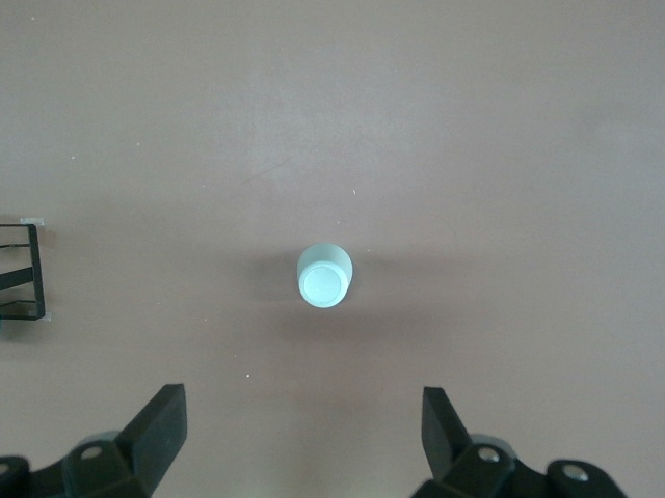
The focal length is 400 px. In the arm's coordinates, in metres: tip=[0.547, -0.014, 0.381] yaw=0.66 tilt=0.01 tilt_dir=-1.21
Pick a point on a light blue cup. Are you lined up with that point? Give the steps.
Light blue cup: pixel (324, 264)
Where the gripper would land: (324, 269)
Error right in the image ≈ 0.001 m
Error up in the image ≈ 0.006 m
Image right, in the arm's axes = (cos(yaw), sin(yaw)) = (cos(0.66), sin(0.66)) = (0.790, 0.613)
Image up, in the arm's axes = (-sin(yaw), cos(yaw)) = (-0.613, 0.790)
Move = error right × image right + error up × image up = 0.001 × (0.790, 0.613) + 0.006 × (-0.613, 0.790) = (-0.003, 0.005) m
Goal = tip + move = (0.547, -0.014) + (-0.003, 0.005) = (0.544, -0.009) m
Distance to move = √((-0.003)² + 0.005²) = 0.006 m
Lined up (within 0.02 m)? 0.006 < 0.02, so yes
